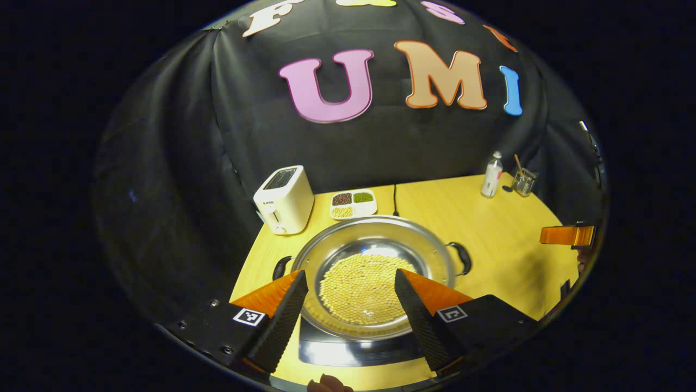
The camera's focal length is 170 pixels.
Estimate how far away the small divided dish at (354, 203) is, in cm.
57.4
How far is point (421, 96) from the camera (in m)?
0.42
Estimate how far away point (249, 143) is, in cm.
57.6
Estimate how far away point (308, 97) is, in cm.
46.1
